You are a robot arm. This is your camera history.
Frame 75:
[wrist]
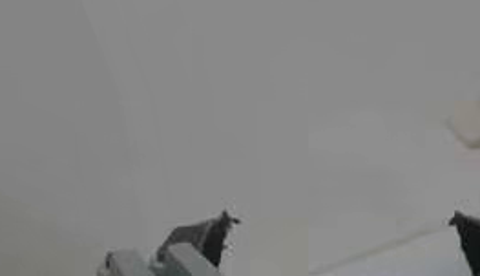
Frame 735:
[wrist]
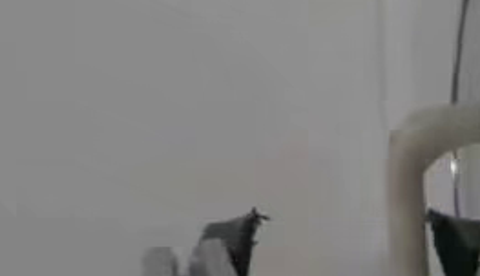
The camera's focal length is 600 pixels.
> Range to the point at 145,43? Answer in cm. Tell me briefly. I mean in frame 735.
Around 52.0 centimetres.
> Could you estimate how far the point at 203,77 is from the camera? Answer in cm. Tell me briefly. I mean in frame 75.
Close to 66.8 centimetres.
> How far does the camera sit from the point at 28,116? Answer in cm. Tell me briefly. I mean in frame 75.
It's 69.5 centimetres away.
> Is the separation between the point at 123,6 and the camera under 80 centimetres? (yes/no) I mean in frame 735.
Yes.
